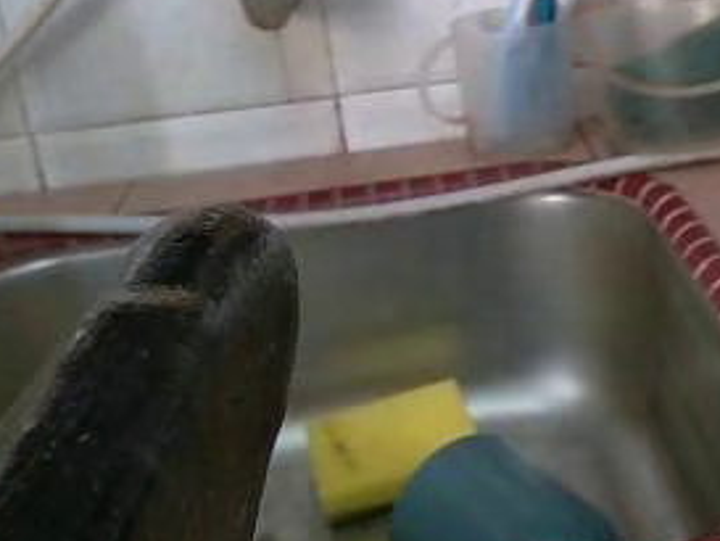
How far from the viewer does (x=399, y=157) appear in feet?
2.122

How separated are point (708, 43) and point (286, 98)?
260 millimetres

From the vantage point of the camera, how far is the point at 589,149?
0.592 meters

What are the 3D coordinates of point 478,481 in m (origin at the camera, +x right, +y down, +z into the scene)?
(0.054, 0.094, 0.482)

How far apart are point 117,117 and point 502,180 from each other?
240 mm

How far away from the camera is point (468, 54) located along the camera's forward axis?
0.593 metres

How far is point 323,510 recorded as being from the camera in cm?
58.4

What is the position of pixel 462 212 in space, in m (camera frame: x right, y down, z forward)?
(0.057, -0.033, 0.583)

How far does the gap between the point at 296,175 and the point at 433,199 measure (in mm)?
103

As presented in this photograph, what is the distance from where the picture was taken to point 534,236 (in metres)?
0.582

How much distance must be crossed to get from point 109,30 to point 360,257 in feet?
0.666

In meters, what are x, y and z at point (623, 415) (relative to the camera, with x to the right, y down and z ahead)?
(0.145, 0.079, 0.577)

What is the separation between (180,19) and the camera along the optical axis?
63.5cm

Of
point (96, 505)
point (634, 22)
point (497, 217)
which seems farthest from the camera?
point (497, 217)

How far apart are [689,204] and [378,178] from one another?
19.1 centimetres

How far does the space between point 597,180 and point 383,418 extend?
0.181 meters

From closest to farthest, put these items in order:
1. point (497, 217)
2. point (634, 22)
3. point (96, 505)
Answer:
point (96, 505) < point (634, 22) < point (497, 217)

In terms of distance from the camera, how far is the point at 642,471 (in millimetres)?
553

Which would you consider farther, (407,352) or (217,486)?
(407,352)

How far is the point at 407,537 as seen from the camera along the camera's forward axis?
0.484 meters

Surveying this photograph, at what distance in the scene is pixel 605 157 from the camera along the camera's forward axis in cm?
58.2

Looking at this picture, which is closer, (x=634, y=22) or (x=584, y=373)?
(x=634, y=22)

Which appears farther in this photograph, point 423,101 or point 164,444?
point 423,101
